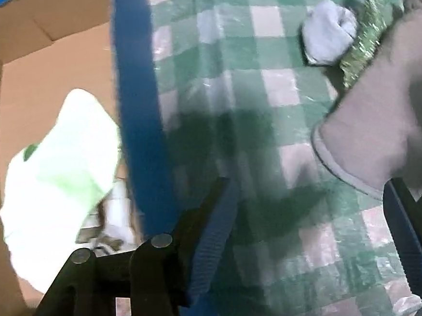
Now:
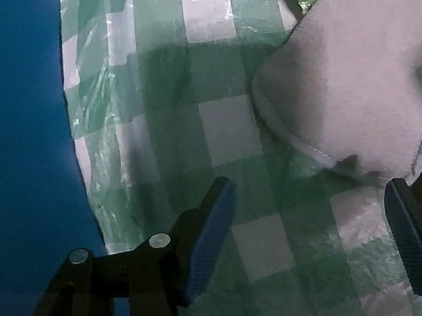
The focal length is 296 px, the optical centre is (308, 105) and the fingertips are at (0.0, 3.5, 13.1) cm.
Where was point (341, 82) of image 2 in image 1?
[372, 135]
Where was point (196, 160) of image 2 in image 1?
[277, 185]
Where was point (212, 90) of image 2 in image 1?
[286, 138]
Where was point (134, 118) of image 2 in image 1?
[232, 155]
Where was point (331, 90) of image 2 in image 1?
[366, 140]
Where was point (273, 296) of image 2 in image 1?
[326, 282]
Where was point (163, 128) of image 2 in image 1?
[254, 163]
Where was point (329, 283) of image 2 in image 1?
[364, 272]
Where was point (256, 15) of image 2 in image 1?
[312, 89]
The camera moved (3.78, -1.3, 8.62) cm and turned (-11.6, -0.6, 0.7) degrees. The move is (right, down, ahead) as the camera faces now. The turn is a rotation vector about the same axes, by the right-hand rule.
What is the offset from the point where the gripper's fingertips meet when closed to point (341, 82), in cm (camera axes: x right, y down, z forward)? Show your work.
Match in image 1: (372, 135)
Lens distortion: small
Corrected for the turn = (372, 135) rotated by (11.6, 0.6, -0.7) degrees = (375, 74)
Shift in x = 375 - 341 = 34 px
Pixels from centre = 375 - 308 = 67 px
Depth = (focal length * move right - pixels from centre * move ahead) / shift = (296 * 3.78 - 67 * 8.62) / 34 = (1118.88 - 577.54) / 34 = 541.34 / 34 = 15.9 cm
Right of the camera = (x - centre x) * depth / focal length = (341 - 308) * 15.9 / 296 = 1.8 cm
Down from the camera = (y - centre y) * depth / focal length = (82 - 105) * 15.9 / 296 = -1.2 cm
From the fingertips = (right, down, depth) - fingertips = (1.8, -1.2, 15.9) - (0.0, 3.5, 13.1) = (1.8, -4.7, 2.8) cm
Would the fingertips close on that exact spot? no
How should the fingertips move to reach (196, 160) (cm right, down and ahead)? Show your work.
Match in image 1: (277, 185)
Lens distortion: small
Corrected for the turn = (277, 185) rotated by (11.6, 0.6, -0.7) degrees = (282, 124)
Shift in x = 282 - 196 = 86 px
Pixels from centre = 282 - 308 = -26 px
Depth = (focal length * move right - pixels from centre * move ahead) / shift = (296 * 3.78 - (-26) * 8.62) / 86 = (1118.88 - (-224.12)) / 86 = 1343 / 86 = 15.6 cm
Right of the camera ~ -6.3 cm
Down from the camera ~ 3.1 cm
From the fingertips = (right, down, depth) - fingertips = (-6.3, 3.1, 15.6) - (0.0, 3.5, 13.1) = (-6.3, -0.4, 2.5) cm
Would the fingertips close on that exact spot? no
